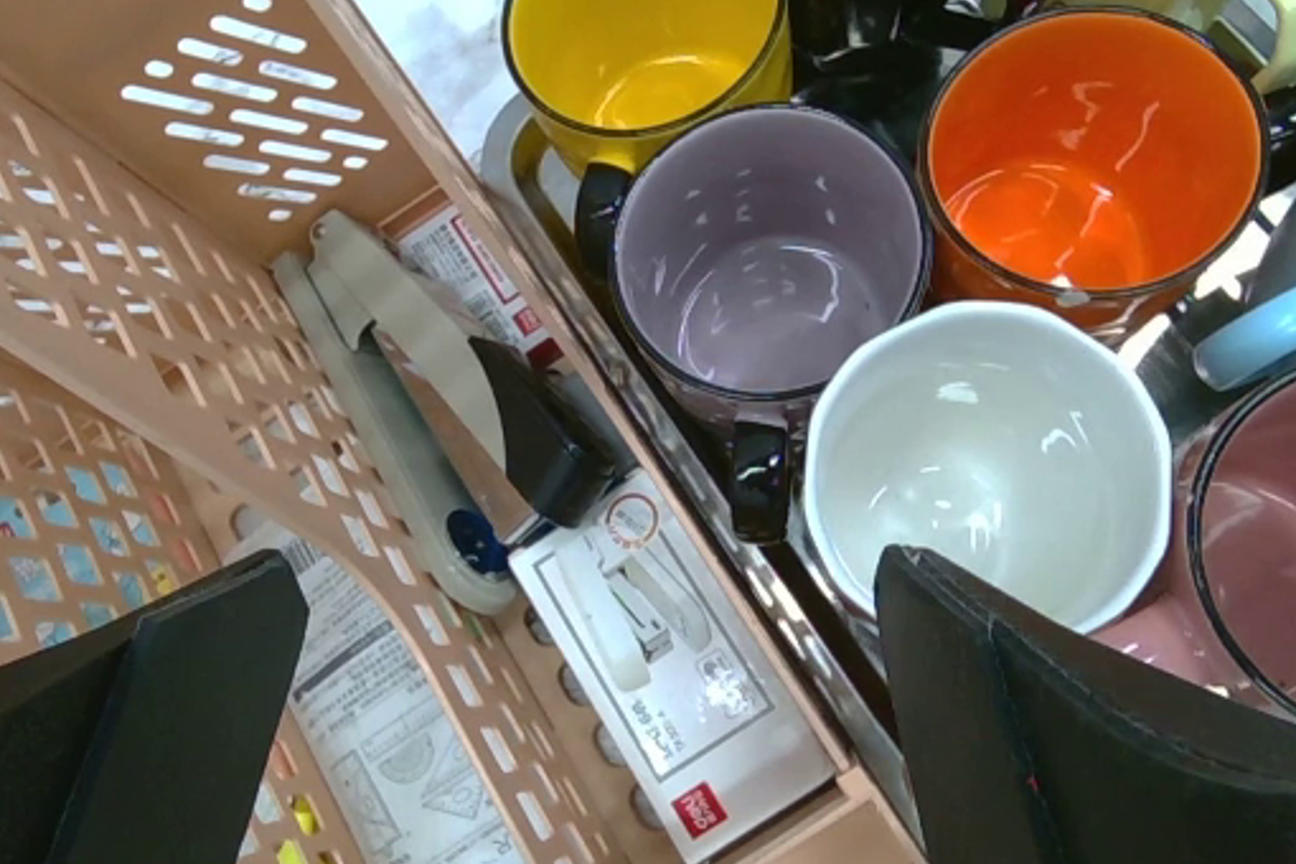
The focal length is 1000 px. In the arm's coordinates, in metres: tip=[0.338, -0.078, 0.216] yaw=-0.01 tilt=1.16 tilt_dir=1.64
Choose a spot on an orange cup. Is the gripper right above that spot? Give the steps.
Orange cup: at (1096, 148)
Spot straight below the gripper: (711, 651)
Offset right in the image ≈ 0.130 m
Offset up in the image ≈ 0.155 m
Image right, in the arm's axes = (cos(yaw), sin(yaw)) = (cos(-0.01), sin(-0.01)) = (1.000, -0.010)
Image up, in the arm's axes = (-sin(yaw), cos(yaw)) = (0.010, 1.000)
Move = offset right × image right + offset up × image up = 0.130 × (1.000, -0.010) + 0.155 × (0.010, 1.000) = (0.132, 0.154) m
New position = tip + move = (0.338, -0.078) + (0.132, 0.154) = (0.470, 0.076) m
Length of the move = √(0.132² + 0.154²) = 0.203 m
Lined up (within 0.02 m)? 0.203 ≥ 0.02, so no
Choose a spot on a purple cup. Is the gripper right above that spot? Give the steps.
Purple cup: at (773, 232)
Spot straight below the gripper: (711, 651)
Offset right in the image ≈ 0.026 m
Offset up in the image ≈ 0.141 m
Image right, in the arm's axes = (cos(yaw), sin(yaw)) = (cos(-0.01), sin(-0.01)) = (1.000, -0.010)
Image up, in the arm's axes = (-sin(yaw), cos(yaw)) = (0.010, 1.000)
Move = offset right × image right + offset up × image up = 0.026 × (1.000, -0.010) + 0.141 × (0.010, 1.000) = (0.027, 0.141) m
New position = tip + move = (0.338, -0.078) + (0.027, 0.141) = (0.365, 0.063) m
Length of the move = √(0.027² + 0.141²) = 0.144 m
Lined up (within 0.02 m)? 0.144 ≥ 0.02, so no
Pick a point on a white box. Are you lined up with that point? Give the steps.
White box: at (717, 740)
Spot straight below the gripper: (711, 651)
Offset right in the image ≈ 0.001 m
Offset up in the image ≈ -0.026 m
Image right, in the arm's axes = (cos(yaw), sin(yaw)) = (cos(-0.01), sin(-0.01)) = (1.000, -0.010)
Image up, in the arm's axes = (-sin(yaw), cos(yaw)) = (0.010, 1.000)
Move = offset right × image right + offset up × image up = 0.001 × (1.000, -0.010) + (-0.026) × (0.010, 1.000) = (0.001, -0.026) m
New position = tip + move = (0.338, -0.078) + (0.001, -0.026) = (0.339, -0.104) m
Length of the move = √(0.001² + (-0.026)²) = 0.026 m
Lined up (within 0.02 m)? 0.026 ≥ 0.02, so no
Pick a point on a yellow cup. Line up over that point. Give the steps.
Yellow cup: at (644, 26)
Spot straight below the gripper: (711, 651)
Offset right in the image ≈ -0.016 m
Offset up in the image ≈ 0.222 m
Image right, in the arm's axes = (cos(yaw), sin(yaw)) = (cos(-0.01), sin(-0.01)) = (1.000, -0.010)
Image up, in the arm's axes = (-sin(yaw), cos(yaw)) = (0.010, 1.000)
Move = offset right × image right + offset up × image up = -0.016 × (1.000, -0.010) + 0.222 × (0.010, 1.000) = (-0.014, 0.222) m
New position = tip + move = (0.338, -0.078) + (-0.014, 0.222) = (0.324, 0.144) m
Length of the move = √((-0.014)² + 0.222²) = 0.222 m
Lined up already (within 0.02 m)? 0.222 ≥ 0.02, so no
